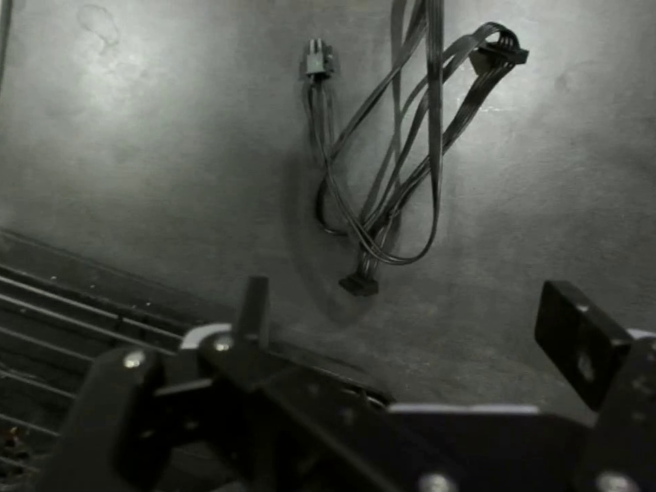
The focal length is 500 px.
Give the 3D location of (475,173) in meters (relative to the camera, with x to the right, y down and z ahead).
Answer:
(0.094, -0.046, 0.321)

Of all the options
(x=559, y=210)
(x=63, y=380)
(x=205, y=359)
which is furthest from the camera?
(x=559, y=210)

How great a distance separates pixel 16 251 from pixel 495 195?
31.7 cm

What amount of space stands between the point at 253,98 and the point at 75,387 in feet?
0.689

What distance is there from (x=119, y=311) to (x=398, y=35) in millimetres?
237

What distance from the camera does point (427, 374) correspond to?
349 mm

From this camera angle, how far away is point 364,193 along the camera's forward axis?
0.324 meters

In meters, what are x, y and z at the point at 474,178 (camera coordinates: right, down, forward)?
(0.093, -0.043, 0.321)

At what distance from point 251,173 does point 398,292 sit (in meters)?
0.124

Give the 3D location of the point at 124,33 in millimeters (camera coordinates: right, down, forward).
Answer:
(-125, -130, 304)

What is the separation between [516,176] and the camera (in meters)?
0.321

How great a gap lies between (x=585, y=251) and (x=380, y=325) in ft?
0.464

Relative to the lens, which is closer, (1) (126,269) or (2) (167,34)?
(2) (167,34)

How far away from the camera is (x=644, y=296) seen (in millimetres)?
337

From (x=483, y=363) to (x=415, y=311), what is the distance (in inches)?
2.37

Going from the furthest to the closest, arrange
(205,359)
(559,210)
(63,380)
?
(559,210) → (63,380) → (205,359)

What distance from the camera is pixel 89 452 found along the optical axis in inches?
3.20

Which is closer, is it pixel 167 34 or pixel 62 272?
pixel 167 34

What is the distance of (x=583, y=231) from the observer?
0.327 meters

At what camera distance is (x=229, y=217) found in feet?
1.072

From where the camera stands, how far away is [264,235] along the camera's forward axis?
329mm

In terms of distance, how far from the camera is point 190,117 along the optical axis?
0.314 m
